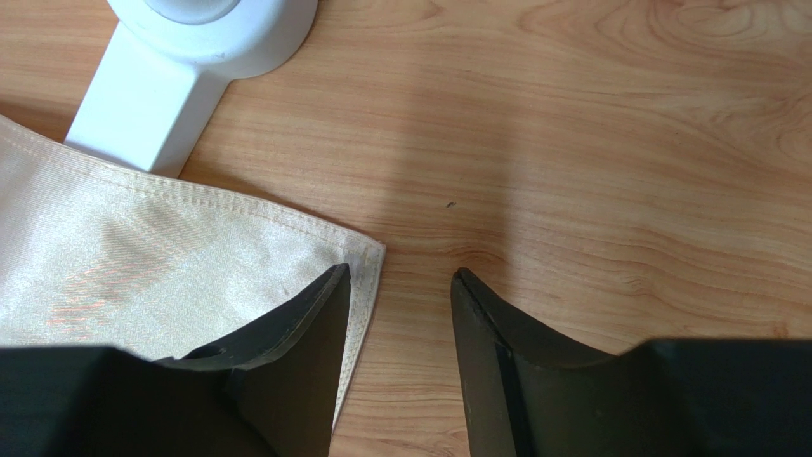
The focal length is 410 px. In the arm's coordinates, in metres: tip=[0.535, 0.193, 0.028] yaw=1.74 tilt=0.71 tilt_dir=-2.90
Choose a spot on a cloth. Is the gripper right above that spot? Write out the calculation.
Cloth: at (150, 259)
Where the gripper would land: (399, 270)
Offset right in the image ≈ -0.095 m
Offset up in the image ≈ 0.005 m
Image right, in the arm's axes = (cos(yaw), sin(yaw)) = (cos(1.74), sin(1.74)) = (-0.168, 0.986)
Image up, in the arm's axes = (-sin(yaw), cos(yaw)) = (-0.986, -0.168)
Move = offset right * image right + offset up * image up = -0.095 * (-0.168, 0.986) + 0.005 * (-0.986, -0.168) = (0.011, -0.095) m
New position = tip + move = (0.535, 0.193) + (0.011, -0.095) = (0.546, 0.098) m
Distance to move = sqrt(0.011^2 + (-0.095)^2) = 0.096 m
Lined up (within 0.02 m)? 0.096 >= 0.02, so no
